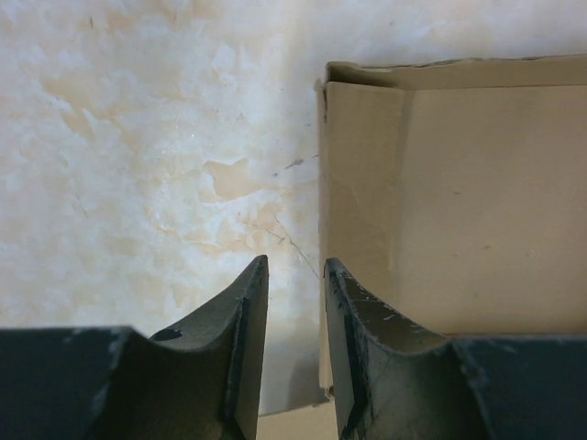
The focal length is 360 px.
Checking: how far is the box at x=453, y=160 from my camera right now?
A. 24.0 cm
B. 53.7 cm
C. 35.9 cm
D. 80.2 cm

A.

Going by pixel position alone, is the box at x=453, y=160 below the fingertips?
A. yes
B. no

B.

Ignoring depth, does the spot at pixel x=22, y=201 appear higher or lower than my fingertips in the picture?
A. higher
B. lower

A.

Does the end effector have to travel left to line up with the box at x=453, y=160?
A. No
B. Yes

A.

